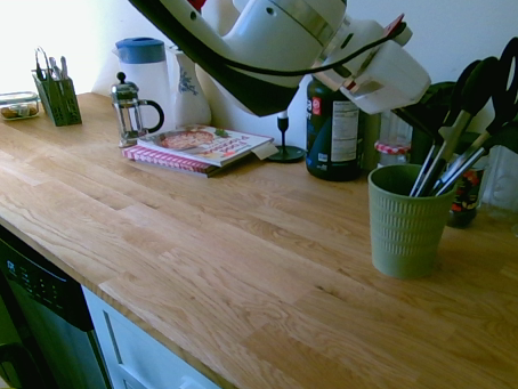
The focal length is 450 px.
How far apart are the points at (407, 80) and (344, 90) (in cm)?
17.5
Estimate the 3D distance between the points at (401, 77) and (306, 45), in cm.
12.1
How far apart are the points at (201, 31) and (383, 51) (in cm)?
21.5
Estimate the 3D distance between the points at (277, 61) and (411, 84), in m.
0.16
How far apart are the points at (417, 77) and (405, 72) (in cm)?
1.5
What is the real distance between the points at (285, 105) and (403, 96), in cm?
14.2
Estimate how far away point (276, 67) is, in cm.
48.3
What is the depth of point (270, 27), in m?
0.47
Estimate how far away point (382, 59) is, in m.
0.52
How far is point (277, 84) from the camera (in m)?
0.49
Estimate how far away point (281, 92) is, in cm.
50.3
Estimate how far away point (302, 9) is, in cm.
46.3
